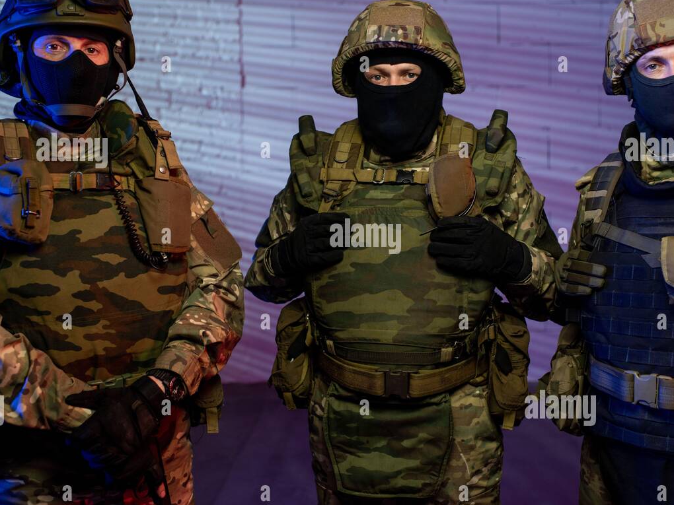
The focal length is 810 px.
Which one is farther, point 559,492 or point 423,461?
point 559,492

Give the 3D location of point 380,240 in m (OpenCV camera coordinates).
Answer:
(0.13, -0.04, 2.47)

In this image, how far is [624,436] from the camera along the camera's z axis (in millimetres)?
2345

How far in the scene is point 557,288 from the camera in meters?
2.57

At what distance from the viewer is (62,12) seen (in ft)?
7.55

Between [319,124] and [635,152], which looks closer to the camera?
[635,152]

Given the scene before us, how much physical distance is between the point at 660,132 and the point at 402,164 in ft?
2.56

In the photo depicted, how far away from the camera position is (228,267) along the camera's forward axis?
2.56 meters

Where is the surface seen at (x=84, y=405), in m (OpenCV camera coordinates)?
(-0.68, 0.41, 2.20)

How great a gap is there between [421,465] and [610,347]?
670 millimetres

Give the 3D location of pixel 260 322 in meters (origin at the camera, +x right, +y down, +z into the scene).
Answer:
(-0.50, 0.46, 5.32)

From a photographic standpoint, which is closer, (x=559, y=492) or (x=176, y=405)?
(x=176, y=405)

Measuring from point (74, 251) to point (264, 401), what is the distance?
333cm

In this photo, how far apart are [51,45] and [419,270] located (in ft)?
4.08

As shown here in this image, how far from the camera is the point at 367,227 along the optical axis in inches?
97.1

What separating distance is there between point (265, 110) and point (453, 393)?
3100mm

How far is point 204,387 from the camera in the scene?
254cm

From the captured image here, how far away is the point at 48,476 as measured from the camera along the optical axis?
229cm

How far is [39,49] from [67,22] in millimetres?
117

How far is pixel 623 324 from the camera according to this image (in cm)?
236

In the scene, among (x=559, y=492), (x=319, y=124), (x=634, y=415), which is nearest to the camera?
(x=634, y=415)

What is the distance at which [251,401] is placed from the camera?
5.43 meters

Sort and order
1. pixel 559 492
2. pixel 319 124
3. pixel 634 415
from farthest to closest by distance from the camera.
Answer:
pixel 319 124
pixel 559 492
pixel 634 415
